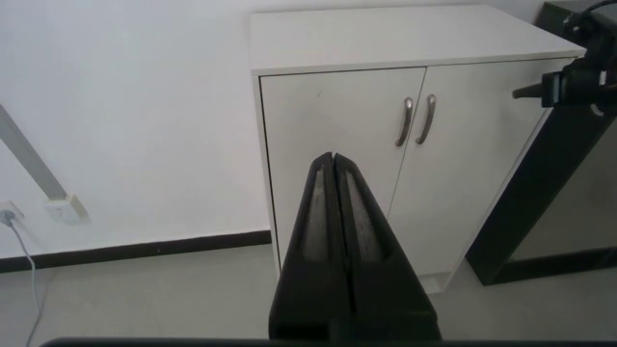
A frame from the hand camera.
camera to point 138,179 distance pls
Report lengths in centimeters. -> 82.5
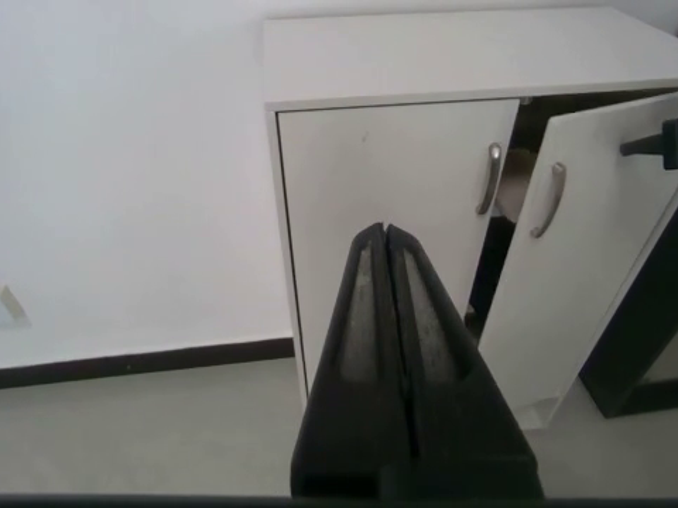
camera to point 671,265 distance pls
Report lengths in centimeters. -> 73.8
